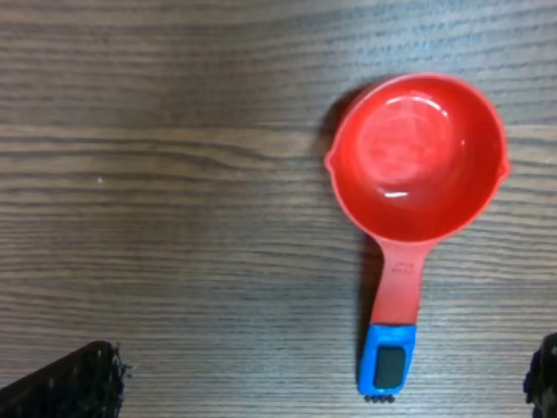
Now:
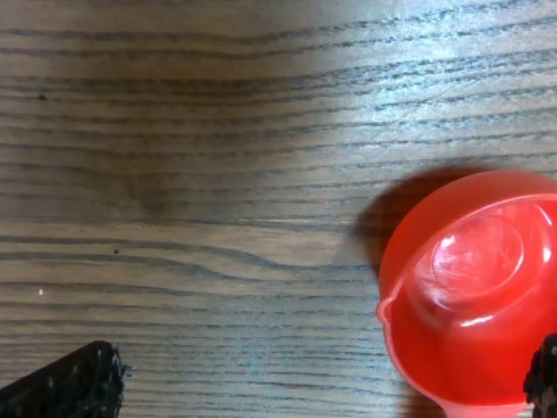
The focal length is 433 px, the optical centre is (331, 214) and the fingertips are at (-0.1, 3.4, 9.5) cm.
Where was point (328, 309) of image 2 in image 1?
[302, 191]
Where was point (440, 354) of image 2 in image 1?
[380, 210]
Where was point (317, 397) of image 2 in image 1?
[297, 264]
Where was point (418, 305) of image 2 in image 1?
[361, 173]
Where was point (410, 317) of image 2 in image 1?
[354, 178]
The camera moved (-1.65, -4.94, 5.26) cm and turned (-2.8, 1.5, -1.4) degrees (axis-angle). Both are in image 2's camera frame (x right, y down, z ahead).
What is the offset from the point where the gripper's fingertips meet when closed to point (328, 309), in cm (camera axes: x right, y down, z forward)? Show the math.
Same point in image 1: (302, 191)
Lens distortion: small
Corrected for the turn = (302, 191) rotated by (2.8, -1.5, 1.4) degrees = (291, 169)
Parallax in y = 169 - 309 = -140 px
Pixels from centre = 169 - 214 = -45 px
Depth = (focal length · move down - pixels from centre · move ahead) / parallax = (433 · (-4.94) - (-45) · 5.26) / (-140) = (-2139.02 - (-236.7)) / (-140) = -1902.32 / (-140) = 13.6 cm
Right of the camera = (x - centre x) · depth / focal length = (328 - 331) · 13.6 / 433 = -0.1 cm
Down from the camera = (y - centre y) · depth / focal length = (309 - 214) · 13.6 / 433 = 3.0 cm
Offset = (right, down, depth) - fingertips = (-0.1, 3.0, 13.6) - (-0.1, 3.4, 9.5) = (0.0, -0.4, 4.1) cm
Is that point where the fingertips would close? no
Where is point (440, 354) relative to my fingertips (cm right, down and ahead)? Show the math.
Same point in image 1: (380, 210)
Lens distortion: small
Corrected for the turn = (380, 210) rotated by (2.8, -1.5, 1.4) degrees = (369, 190)
Parallax in y = 190 - 354 = -164 px
Pixels from centre = 190 - 214 = -24 px
Depth = (focal length · move down - pixels from centre · move ahead) / parallax = (433 · (-4.94) - (-24) · 5.26) / (-164) = (-2139.02 - (-126.24)) / (-164) = -2012.78 / (-164) = 12.3 cm
Right of the camera = (x - centre x) · depth / focal length = (440 - 331) · 12.3 / 433 = 3.1 cm
Down from the camera = (y - centre y) · depth / focal length = (354 - 214) · 12.3 / 433 = 4.0 cm
Offset = (right, down, depth) - fingertips = (3.1, 4.0, 12.3) - (-0.1, 3.4, 9.5) = (3.2, 0.6, 2.8) cm
Is that point where the fingertips would close? no
